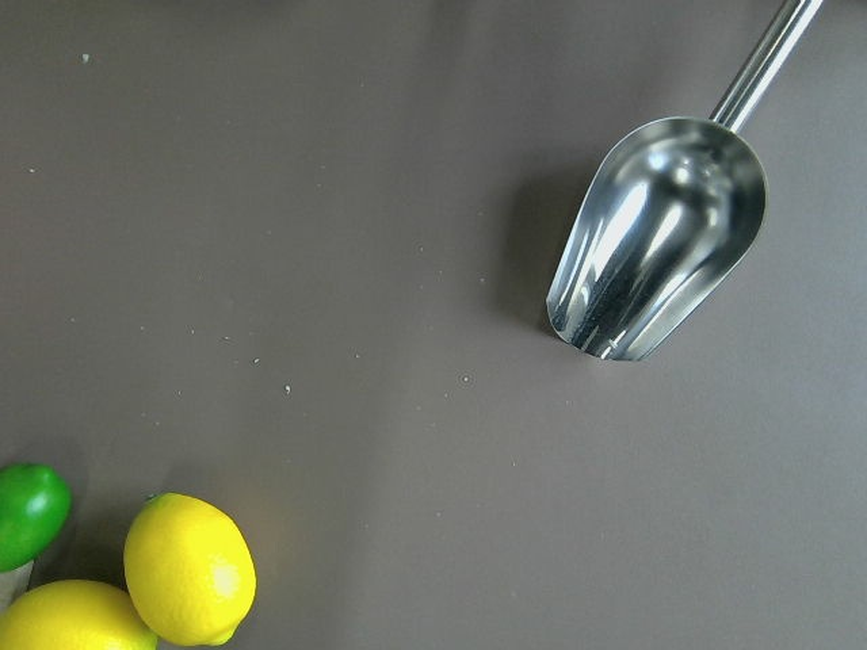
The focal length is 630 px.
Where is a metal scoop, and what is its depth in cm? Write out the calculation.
Pixel: (672, 209)
Opposite edges: (625, 137), (765, 206)
Span in the image = sqrt((765 - 625)^2 + (206 - 137)^2) = 156 px
Physical span ≈ 8.6 cm
Depth = focal length * physical span / span in the image = 630 * 8.6 / 156 = 34.7 cm
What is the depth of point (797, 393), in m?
0.389
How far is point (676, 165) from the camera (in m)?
0.367
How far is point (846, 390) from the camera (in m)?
0.388
